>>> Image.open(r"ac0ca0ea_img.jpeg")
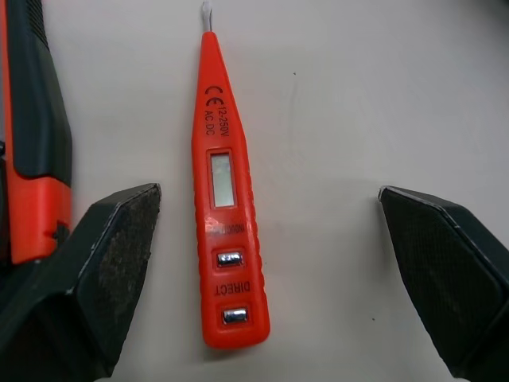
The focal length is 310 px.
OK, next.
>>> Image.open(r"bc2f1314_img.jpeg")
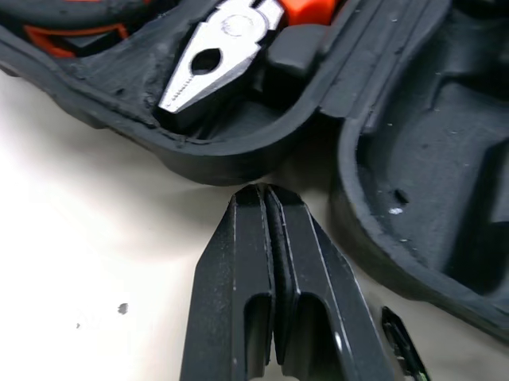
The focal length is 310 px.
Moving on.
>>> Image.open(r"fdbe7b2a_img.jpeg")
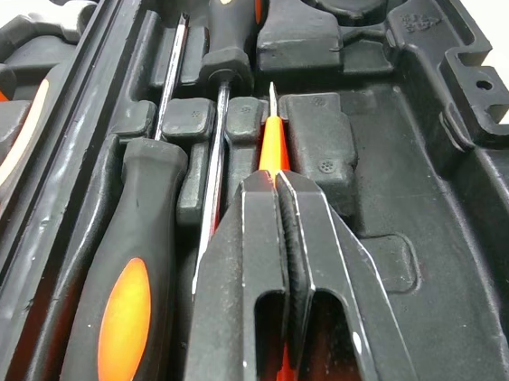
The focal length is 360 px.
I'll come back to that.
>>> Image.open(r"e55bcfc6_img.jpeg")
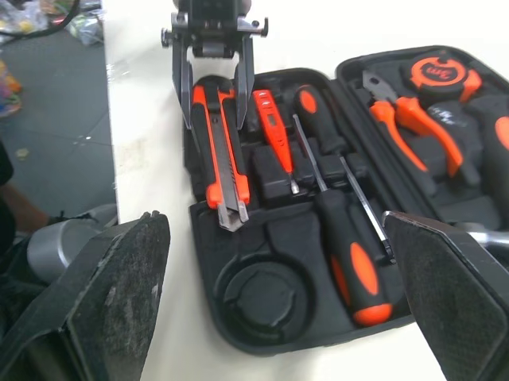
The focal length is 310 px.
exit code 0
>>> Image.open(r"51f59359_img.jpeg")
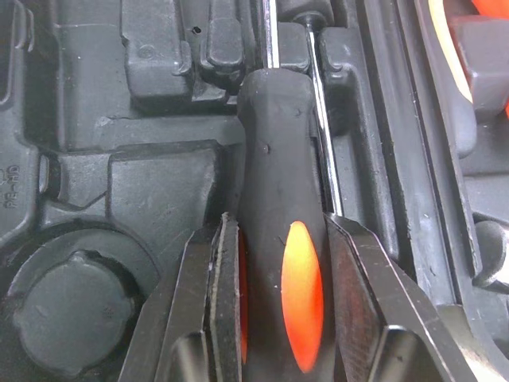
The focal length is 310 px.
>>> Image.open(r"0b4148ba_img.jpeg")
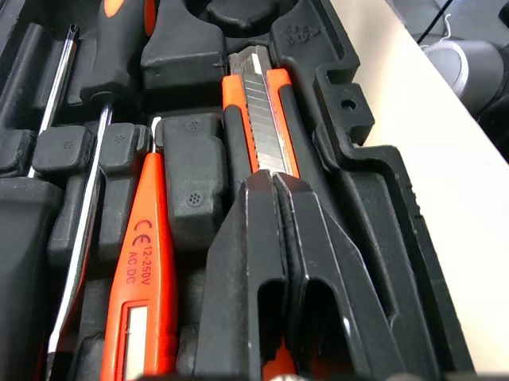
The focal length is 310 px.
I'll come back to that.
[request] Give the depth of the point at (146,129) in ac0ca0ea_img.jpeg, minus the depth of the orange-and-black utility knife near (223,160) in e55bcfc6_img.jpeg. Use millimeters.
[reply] -119 mm
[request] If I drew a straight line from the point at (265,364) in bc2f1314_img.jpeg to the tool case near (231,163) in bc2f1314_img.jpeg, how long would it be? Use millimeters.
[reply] 46 mm
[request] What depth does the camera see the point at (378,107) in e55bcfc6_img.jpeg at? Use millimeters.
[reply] 272 mm
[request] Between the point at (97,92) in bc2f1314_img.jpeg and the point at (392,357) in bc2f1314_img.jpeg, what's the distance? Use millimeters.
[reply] 101 mm
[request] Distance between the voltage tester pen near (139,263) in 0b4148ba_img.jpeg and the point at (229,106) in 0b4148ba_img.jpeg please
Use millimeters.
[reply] 65 mm
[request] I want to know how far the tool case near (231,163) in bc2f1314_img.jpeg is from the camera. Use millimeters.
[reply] 76 mm
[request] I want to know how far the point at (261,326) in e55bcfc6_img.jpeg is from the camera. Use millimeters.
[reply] 176 mm
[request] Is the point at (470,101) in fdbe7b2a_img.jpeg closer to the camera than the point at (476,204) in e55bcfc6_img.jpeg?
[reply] Yes
